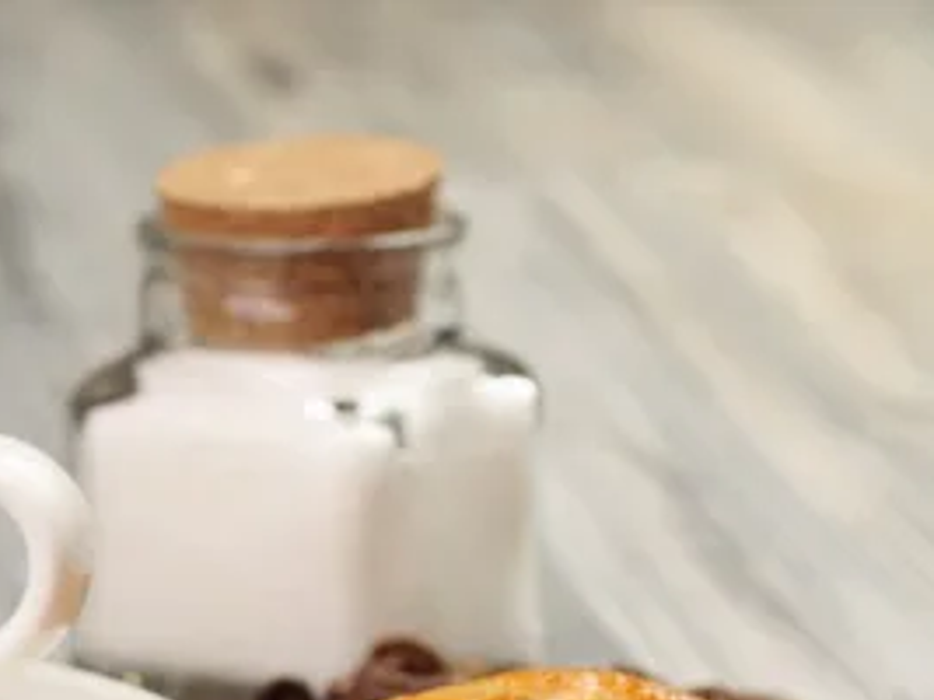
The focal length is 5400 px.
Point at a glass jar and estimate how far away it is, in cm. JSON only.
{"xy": [302, 467], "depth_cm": 71.8}
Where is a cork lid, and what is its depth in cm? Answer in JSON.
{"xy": [302, 187], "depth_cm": 71.3}
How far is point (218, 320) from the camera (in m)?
0.727
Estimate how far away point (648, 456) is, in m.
0.920
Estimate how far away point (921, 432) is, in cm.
93.1
